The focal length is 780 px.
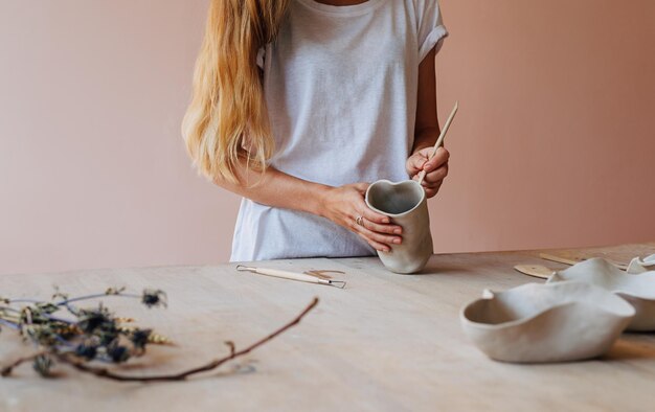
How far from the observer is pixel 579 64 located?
3.60 m

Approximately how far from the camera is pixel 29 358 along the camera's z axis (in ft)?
2.35

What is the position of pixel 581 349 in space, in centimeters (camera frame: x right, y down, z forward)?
(26, 15, 80)

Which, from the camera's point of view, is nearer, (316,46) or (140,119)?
(316,46)

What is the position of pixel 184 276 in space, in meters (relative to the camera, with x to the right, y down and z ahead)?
(-0.23, 0.11, 1.25)

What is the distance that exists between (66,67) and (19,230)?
58 centimetres

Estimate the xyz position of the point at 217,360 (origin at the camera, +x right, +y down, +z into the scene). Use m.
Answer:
(-0.11, 0.16, 0.80)

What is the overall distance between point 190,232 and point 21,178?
616mm

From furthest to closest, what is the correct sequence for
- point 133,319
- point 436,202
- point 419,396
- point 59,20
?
1. point 436,202
2. point 59,20
3. point 133,319
4. point 419,396

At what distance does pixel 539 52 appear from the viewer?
3.51 metres

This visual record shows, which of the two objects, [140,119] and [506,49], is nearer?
[140,119]

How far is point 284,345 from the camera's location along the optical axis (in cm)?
86

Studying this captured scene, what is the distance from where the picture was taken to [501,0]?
3400 millimetres

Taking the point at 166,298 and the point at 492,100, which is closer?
the point at 166,298

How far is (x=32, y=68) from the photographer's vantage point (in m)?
2.65

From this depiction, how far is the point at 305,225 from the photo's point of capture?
5.24 ft

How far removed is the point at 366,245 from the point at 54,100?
1553 millimetres

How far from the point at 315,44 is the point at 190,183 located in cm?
137

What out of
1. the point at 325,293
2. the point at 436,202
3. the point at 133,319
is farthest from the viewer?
the point at 436,202

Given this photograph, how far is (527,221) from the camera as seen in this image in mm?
3594

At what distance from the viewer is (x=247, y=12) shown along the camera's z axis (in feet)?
4.96

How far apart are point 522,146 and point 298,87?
6.97ft

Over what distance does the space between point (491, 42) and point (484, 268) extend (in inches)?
87.0
